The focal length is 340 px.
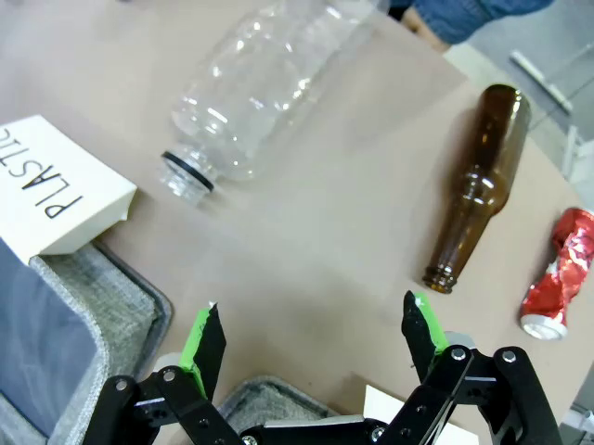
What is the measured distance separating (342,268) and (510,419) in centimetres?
17.9

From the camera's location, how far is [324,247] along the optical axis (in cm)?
24.7

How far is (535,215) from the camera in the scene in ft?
0.839

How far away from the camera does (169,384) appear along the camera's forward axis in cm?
9.2

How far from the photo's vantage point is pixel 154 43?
11.02 inches

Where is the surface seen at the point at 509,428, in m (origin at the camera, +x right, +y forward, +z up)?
(0.062, 0.069, -0.055)

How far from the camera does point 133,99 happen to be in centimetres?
27.1

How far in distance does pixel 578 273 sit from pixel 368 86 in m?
0.249

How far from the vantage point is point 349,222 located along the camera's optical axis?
0.251 m

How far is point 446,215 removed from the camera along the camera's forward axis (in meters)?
0.244

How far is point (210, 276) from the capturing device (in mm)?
245

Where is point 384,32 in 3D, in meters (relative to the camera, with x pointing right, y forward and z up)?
(0.090, 0.276, 0.190)

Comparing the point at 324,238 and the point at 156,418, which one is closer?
the point at 156,418

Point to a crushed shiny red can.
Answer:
(559, 273)

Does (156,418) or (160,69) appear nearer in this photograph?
(156,418)

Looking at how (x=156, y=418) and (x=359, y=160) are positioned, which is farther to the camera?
(x=359, y=160)

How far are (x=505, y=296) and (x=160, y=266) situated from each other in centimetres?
28.3

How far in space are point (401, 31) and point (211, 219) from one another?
25.1 cm
